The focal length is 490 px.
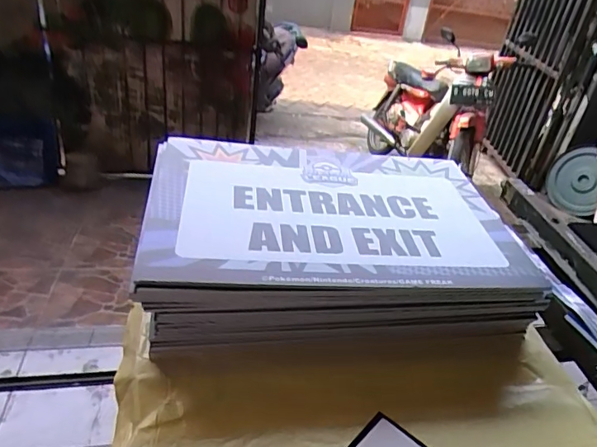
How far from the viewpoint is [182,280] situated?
2.037 feet

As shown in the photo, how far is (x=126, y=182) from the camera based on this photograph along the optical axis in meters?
2.584

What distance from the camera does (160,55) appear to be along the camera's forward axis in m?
2.461

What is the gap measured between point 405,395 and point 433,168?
509 mm

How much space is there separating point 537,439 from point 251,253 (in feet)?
1.503

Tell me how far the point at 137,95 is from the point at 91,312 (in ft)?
3.953

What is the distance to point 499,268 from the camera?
2.390 feet

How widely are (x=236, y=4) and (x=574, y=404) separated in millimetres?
2050

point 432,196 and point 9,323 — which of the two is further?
point 9,323

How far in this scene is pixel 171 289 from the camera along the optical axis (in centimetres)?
61.2

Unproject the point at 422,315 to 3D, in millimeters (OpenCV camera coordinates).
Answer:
(179, 133, 696)

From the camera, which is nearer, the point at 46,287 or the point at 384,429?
the point at 384,429

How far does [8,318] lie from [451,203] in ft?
5.488

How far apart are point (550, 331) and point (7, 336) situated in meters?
1.742

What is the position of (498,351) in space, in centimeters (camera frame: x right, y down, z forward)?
(30.4, 19.5, 72.5)

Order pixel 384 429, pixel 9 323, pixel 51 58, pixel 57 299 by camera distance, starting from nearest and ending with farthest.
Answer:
1. pixel 384 429
2. pixel 9 323
3. pixel 57 299
4. pixel 51 58

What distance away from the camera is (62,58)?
7.999 ft

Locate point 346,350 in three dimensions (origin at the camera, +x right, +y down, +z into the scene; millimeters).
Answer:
(68, 180, 688)

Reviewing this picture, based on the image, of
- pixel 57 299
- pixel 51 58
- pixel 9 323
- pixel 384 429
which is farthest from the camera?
pixel 51 58

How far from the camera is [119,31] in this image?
2.317 meters

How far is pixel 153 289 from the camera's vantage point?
610 millimetres

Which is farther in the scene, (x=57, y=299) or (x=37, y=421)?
(x=57, y=299)

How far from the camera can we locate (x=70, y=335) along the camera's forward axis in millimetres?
1862
